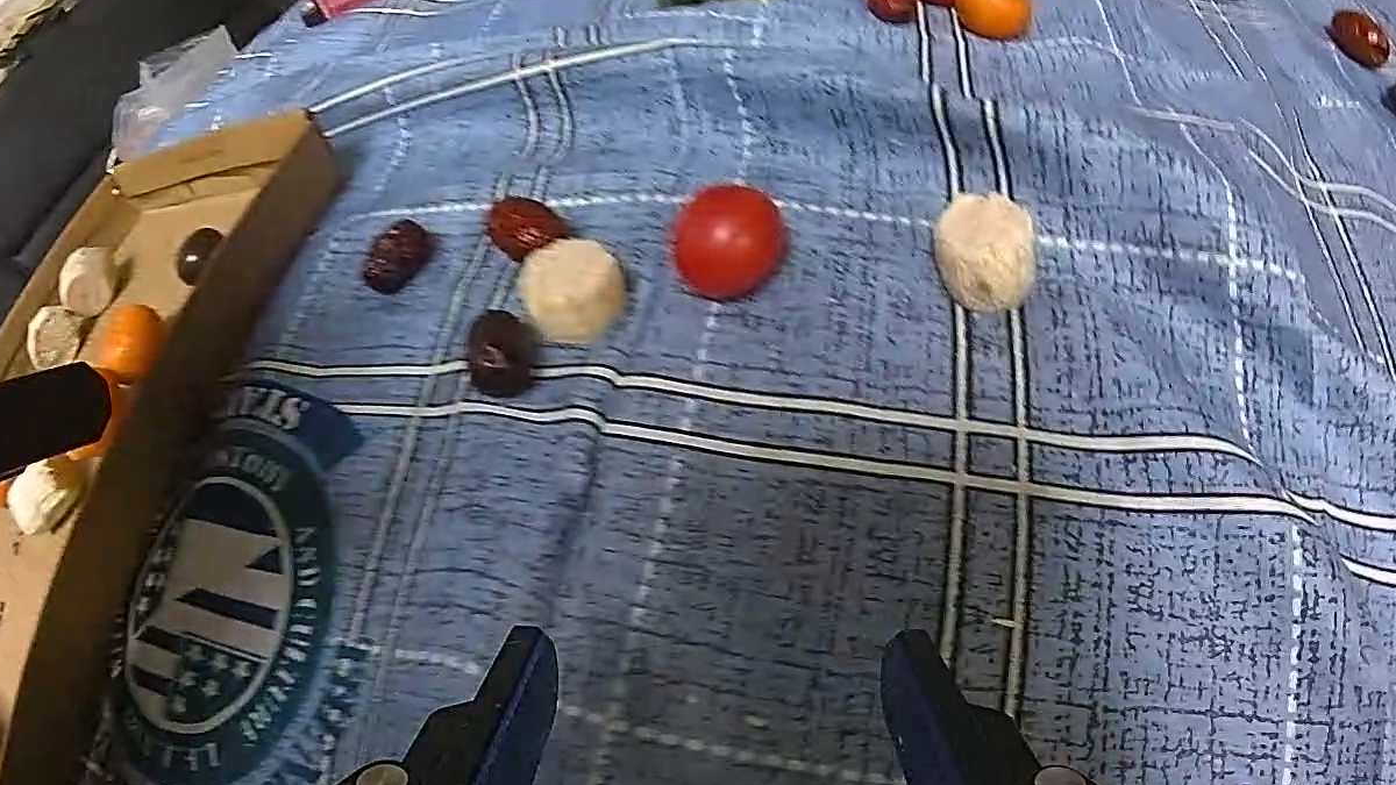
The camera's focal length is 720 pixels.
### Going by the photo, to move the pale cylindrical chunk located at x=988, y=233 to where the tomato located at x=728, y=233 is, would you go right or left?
Left.

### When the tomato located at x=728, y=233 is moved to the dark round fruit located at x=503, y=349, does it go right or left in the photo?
Left.

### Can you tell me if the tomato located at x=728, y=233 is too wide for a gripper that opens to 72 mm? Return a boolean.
False

